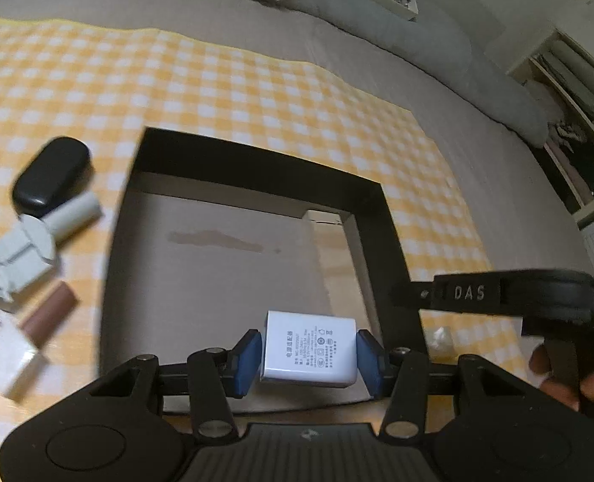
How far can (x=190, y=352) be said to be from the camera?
19.4cm

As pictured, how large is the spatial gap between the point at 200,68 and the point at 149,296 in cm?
32.1

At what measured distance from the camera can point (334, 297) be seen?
9.79 inches

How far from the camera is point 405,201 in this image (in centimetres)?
40.3

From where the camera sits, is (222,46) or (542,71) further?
(542,71)

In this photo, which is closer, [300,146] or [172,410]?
[172,410]

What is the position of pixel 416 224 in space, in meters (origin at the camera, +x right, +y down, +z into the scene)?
(0.154, -0.023, 0.390)

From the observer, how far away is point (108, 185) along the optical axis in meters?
0.230

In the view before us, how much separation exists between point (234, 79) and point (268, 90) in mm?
48

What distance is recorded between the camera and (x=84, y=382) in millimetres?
149

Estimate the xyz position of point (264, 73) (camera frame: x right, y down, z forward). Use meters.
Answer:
(-0.049, -0.247, 0.419)

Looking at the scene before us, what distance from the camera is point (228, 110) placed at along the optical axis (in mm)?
345

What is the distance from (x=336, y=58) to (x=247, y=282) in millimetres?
567

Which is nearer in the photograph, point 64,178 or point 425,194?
point 64,178

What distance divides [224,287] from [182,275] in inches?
1.29

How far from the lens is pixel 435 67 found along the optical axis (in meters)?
0.874

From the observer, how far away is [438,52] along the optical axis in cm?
84.3

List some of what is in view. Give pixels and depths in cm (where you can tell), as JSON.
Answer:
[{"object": "black oval case", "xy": [50, 176], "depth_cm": 18.0}, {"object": "white block", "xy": [10, 360]}, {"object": "brown tube", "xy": [48, 314], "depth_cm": 15.0}, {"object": "white charger", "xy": [309, 352], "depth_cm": 13.3}, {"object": "pale wooden block", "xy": [331, 250], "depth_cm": 27.3}, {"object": "yellow checked cloth", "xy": [224, 80], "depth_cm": 37.2}]
